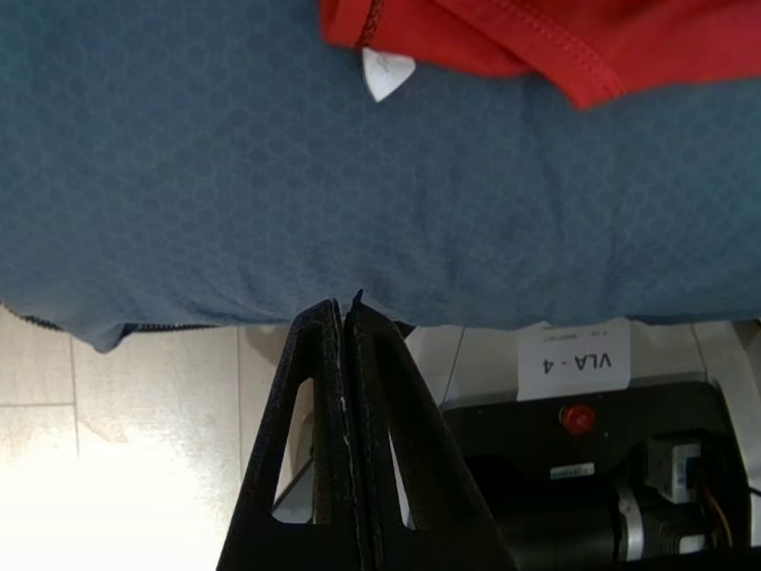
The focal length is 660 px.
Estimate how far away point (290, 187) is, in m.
0.229
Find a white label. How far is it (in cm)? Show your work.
Position in the image: (573, 359)
Edges: (518, 364), (630, 354)
Span in the image = √((630 - 518)² + (364 - 354)²) = 112 px
True span ≈ 9.9 cm
Distance = focal length · true span / span in the image = 660 · 9.9 / 112 = 58.3 cm
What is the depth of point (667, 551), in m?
0.660
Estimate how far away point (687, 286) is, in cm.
28.3
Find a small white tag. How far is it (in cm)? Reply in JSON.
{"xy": [388, 67], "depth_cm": 20.1}
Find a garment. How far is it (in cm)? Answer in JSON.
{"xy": [618, 31], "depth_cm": 19.3}
